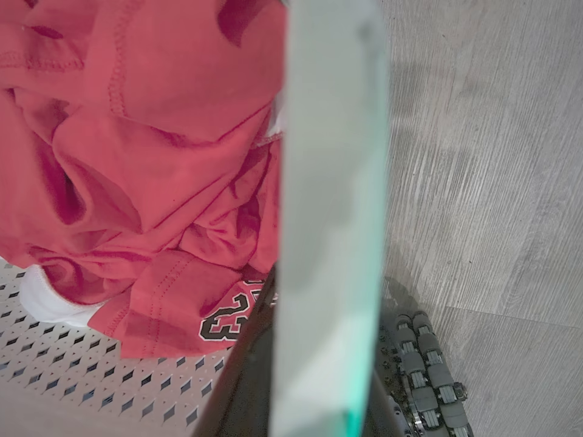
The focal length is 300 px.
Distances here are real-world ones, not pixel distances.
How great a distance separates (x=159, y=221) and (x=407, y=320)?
1.211ft

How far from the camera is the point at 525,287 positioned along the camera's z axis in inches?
15.72

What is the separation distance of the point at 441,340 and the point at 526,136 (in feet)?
0.987

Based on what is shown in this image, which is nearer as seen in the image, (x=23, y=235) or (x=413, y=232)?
(x=23, y=235)

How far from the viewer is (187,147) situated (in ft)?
0.467

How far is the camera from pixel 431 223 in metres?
0.397

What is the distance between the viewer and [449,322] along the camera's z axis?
0.431m

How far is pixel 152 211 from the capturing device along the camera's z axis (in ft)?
0.515

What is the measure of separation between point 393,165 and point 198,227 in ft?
0.908

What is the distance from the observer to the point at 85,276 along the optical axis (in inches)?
7.49

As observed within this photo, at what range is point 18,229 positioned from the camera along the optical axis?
161 mm

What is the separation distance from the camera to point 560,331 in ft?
1.337

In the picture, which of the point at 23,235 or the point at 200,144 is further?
the point at 23,235

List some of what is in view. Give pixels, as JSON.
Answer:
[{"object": "roller wheel", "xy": [424, 376]}]

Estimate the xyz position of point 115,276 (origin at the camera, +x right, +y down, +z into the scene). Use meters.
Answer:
(-0.109, 0.036, 0.183)

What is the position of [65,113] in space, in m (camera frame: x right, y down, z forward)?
(-0.110, -0.051, 0.142)

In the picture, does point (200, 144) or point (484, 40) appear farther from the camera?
point (484, 40)

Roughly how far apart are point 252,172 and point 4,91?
0.125 meters
